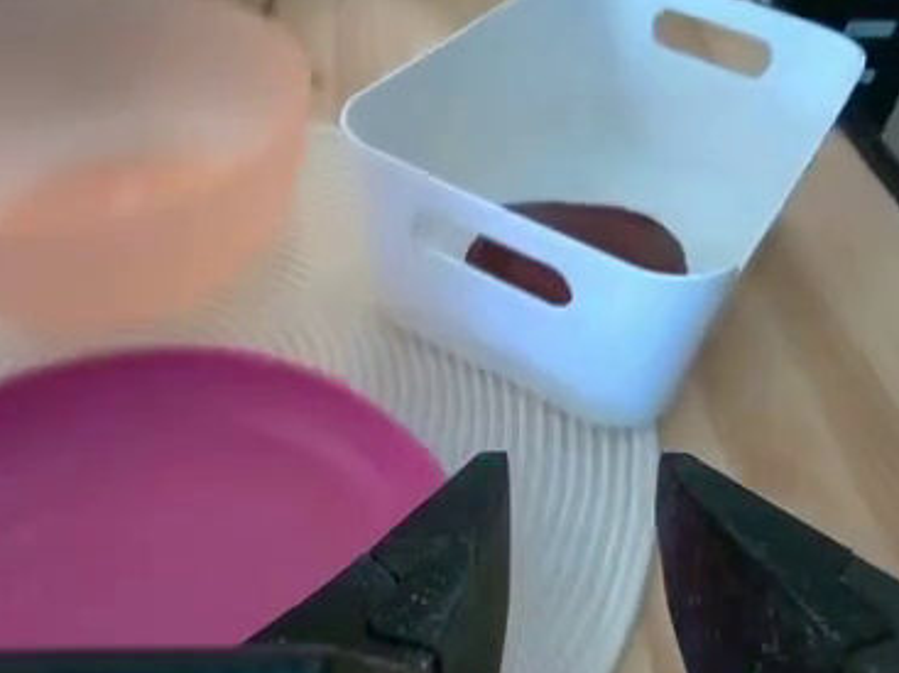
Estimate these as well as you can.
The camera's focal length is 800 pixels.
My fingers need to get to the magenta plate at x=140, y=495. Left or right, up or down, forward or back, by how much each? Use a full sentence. Expressed in the hand's own frame, the displacement to the magenta plate is 12.5 centimeters to the left, 7.0 centimeters down and 11.6 centimeters forward.
